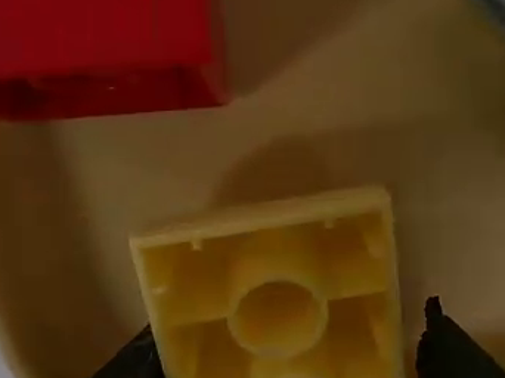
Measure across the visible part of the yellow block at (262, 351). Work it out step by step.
Real span ≈ 3.2 cm
Endpoints: (162, 363), (401, 335)
Span in pixels = sqrt((401 - 162)^2 + (363 - 335)^2) = 241 px
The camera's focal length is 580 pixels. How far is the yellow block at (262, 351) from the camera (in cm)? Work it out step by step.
Depth = focal length * real span / span in pixels = 580 * 3.2 / 241 = 7.7 cm
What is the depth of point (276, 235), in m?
0.076
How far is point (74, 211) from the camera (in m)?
0.092
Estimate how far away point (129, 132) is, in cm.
8.9
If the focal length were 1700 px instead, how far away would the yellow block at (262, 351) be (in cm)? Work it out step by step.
Depth = focal length * real span / span in pixels = 1700 * 3.2 / 241 = 22.6 cm
